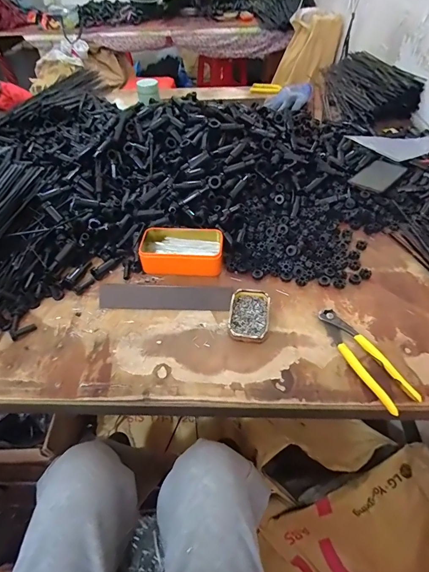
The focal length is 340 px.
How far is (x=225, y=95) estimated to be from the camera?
1.14 meters

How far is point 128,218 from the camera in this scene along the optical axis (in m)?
0.64

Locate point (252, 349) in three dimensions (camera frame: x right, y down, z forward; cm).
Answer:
(5.7, 9.3, 50.3)

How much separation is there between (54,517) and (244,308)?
375 millimetres

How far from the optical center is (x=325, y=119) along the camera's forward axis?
0.97 metres

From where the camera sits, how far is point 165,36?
6.227 feet

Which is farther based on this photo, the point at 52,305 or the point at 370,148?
the point at 370,148

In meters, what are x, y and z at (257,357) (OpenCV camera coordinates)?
(0.063, 0.104, 0.495)

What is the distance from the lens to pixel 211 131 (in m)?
0.71

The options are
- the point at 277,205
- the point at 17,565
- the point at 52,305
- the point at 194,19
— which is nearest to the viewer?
the point at 17,565

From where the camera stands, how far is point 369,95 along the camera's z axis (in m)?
0.97

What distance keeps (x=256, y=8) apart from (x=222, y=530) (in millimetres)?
2418

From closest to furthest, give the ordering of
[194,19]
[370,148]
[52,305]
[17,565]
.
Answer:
[17,565] → [52,305] → [370,148] → [194,19]

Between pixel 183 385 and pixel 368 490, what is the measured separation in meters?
0.65

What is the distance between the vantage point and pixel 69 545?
41.5 cm

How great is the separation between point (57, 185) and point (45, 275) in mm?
208

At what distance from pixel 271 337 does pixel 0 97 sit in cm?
123.6

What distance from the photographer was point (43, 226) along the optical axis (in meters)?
0.62

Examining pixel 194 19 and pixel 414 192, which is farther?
pixel 194 19

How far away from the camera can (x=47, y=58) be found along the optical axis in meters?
1.90

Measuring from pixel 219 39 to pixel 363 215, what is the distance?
5.835ft

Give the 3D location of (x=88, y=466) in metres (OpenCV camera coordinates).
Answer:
(-0.179, 0.256, 0.481)

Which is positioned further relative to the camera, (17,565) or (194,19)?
(194,19)
